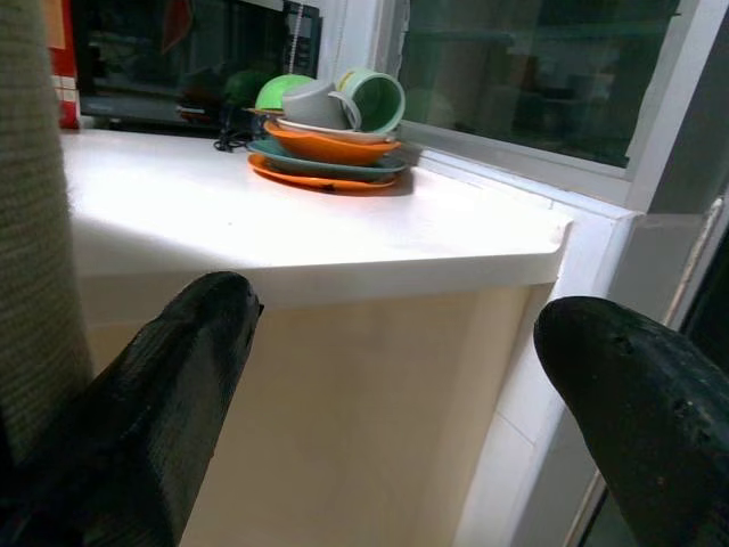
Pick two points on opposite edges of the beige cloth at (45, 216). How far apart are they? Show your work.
Actual size ≈ 5.0 cm
Edge pixels: (45, 47), (45, 426)
Size in pixels = 426 - 47 = 379 px
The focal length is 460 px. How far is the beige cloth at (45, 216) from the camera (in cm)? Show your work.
Depth = focal length * actual size / size in pixels = 460 * 5.0 / 379 = 6.1 cm
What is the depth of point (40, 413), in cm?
6.0
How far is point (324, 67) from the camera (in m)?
1.051
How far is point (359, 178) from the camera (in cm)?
62.7
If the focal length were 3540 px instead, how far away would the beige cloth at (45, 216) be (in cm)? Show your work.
Depth = focal length * actual size / size in pixels = 3540 * 5.0 / 379 = 46.7 cm
